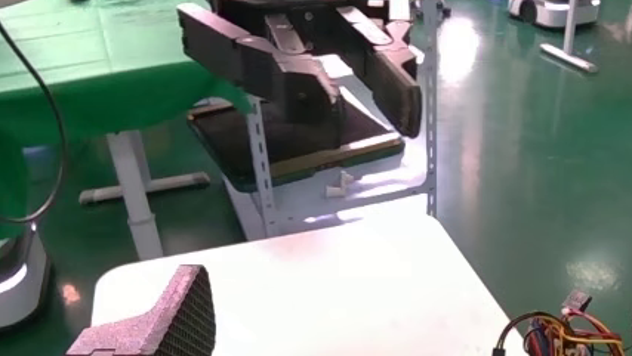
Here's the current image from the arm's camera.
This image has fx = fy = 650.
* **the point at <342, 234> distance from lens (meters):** 1.024
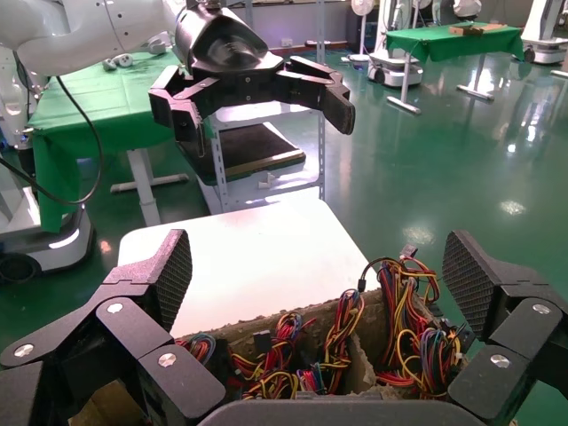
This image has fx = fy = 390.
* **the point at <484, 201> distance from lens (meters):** 2.184
